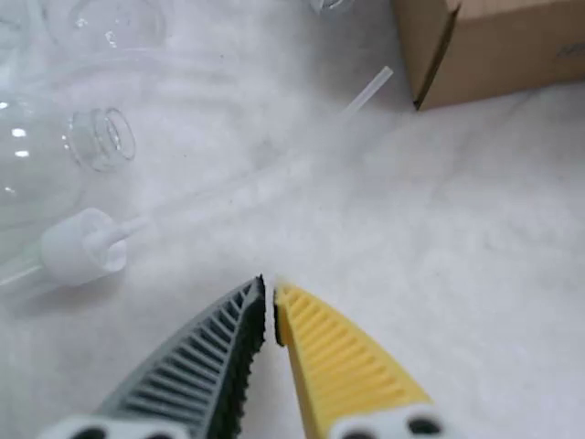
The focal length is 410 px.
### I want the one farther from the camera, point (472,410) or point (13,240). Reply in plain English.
As for point (472,410) and point (13,240), the farther away is point (13,240).

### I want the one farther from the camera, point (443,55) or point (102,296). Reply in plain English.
As for point (443,55) and point (102,296), the farther away is point (102,296).

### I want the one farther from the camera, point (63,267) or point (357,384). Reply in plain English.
As for point (63,267) and point (357,384), the farther away is point (63,267).

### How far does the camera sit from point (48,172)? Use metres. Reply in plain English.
The camera is separated from point (48,172) by 0.183 meters.

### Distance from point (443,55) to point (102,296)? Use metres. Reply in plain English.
The direct distance between point (102,296) and point (443,55) works out to 0.161 meters.

